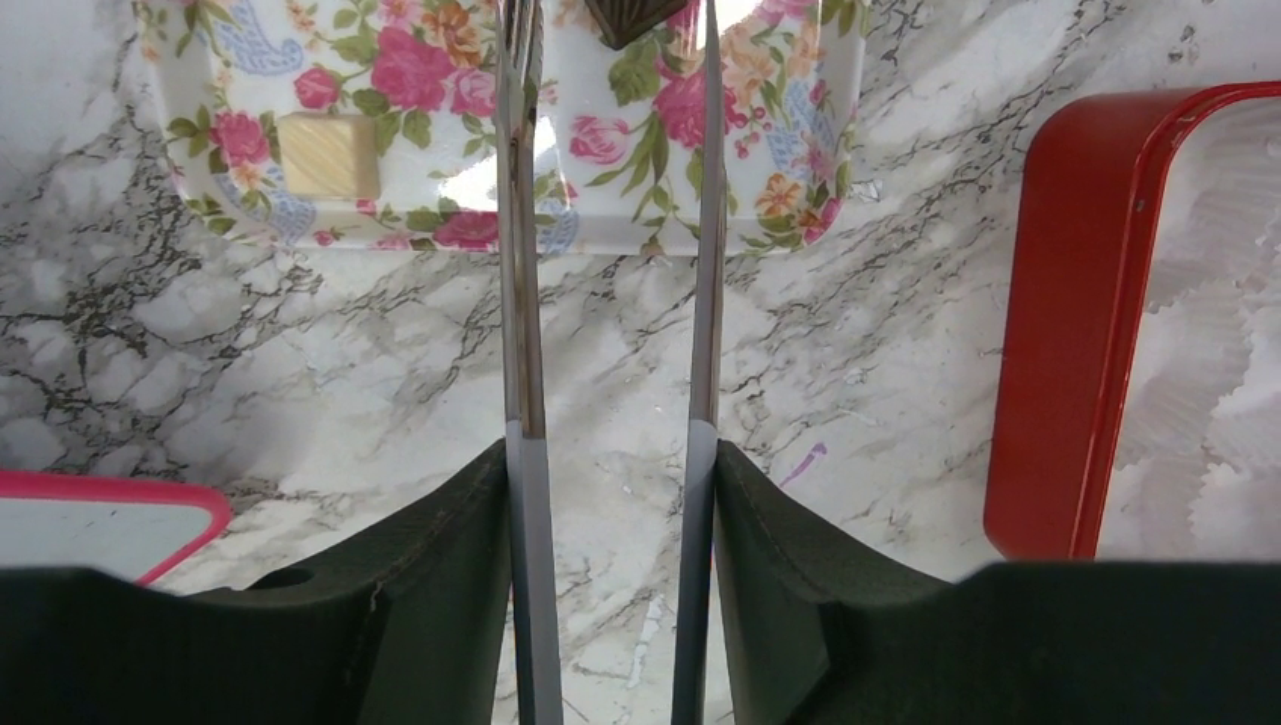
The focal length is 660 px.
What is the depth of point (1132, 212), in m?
0.177
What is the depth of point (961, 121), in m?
0.219
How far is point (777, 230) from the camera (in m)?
0.220
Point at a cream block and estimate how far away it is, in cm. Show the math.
Location: (327, 142)
Edges: (329, 115), (329, 197)
Span in the image = 197 − 115 = 82 px
True span ≈ 2.4 cm
Depth = focal length × true span ÷ span in the image = 660 × 2.4 ÷ 82 = 19.3 cm
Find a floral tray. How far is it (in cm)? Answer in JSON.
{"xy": [256, 59], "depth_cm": 20.3}
